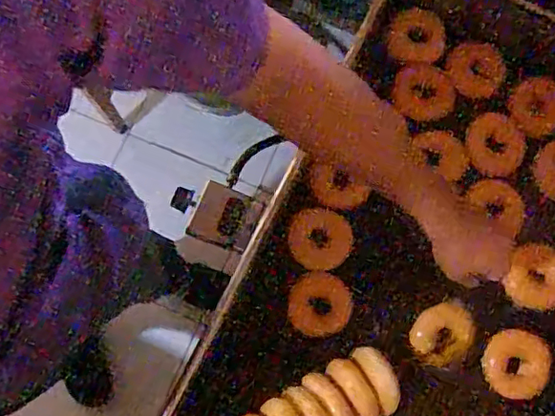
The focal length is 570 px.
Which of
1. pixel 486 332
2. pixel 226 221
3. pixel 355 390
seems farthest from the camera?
pixel 226 221

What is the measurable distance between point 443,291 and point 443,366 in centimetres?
10.8

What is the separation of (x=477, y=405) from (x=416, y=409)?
0.275 feet

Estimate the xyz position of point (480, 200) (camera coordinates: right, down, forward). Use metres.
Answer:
(0.303, -0.011, 0.845)

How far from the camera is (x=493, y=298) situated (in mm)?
821

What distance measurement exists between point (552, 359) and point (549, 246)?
15.7 cm

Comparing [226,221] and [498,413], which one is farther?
[226,221]

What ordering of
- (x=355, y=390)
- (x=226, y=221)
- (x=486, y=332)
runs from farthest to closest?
(x=226, y=221), (x=486, y=332), (x=355, y=390)

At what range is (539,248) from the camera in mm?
812

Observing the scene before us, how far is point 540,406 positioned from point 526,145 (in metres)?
0.367

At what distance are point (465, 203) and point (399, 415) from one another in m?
0.323

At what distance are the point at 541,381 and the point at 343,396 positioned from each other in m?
0.281

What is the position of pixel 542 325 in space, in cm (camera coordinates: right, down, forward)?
(37.0, 16.5, 78.7)

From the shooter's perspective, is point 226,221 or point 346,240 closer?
point 346,240

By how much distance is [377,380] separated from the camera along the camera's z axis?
0.732 m

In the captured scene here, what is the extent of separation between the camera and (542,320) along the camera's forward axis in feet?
2.587

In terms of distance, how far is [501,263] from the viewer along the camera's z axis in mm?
827

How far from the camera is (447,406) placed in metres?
0.793

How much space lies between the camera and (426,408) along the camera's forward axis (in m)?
0.801

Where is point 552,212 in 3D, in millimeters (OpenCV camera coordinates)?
(397, 6, 813)

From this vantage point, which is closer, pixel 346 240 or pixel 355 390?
pixel 355 390

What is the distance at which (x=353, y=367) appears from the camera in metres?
0.735

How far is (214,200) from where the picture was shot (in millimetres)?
952
